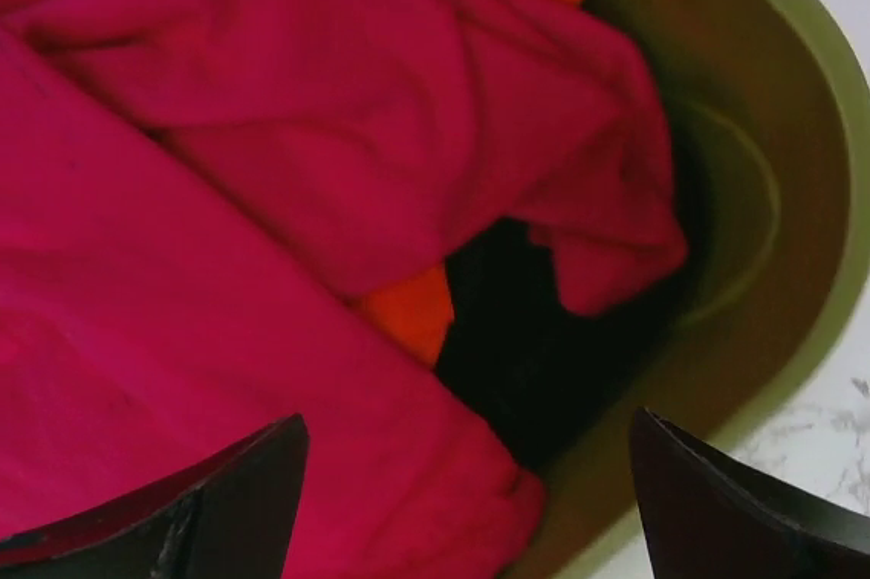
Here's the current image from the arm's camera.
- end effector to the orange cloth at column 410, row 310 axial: 7.1cm
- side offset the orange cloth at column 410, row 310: Left 2.0cm
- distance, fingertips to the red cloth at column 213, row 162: 12.2cm
